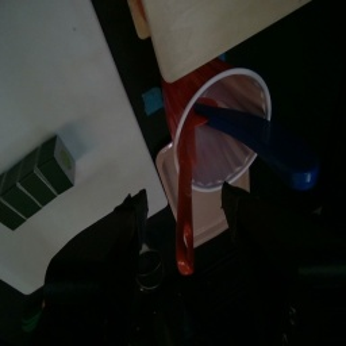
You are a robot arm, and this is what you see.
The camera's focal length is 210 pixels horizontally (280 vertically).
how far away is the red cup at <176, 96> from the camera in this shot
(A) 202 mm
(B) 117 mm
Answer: A
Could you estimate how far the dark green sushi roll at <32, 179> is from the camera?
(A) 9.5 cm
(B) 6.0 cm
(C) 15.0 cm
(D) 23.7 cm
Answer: D
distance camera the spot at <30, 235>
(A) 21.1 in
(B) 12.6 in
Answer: B
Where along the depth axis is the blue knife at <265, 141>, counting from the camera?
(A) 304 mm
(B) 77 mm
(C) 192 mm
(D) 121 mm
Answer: C
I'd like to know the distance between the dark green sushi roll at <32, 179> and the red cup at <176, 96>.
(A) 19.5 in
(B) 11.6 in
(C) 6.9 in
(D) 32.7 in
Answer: C
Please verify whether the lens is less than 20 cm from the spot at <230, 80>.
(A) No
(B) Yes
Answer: A
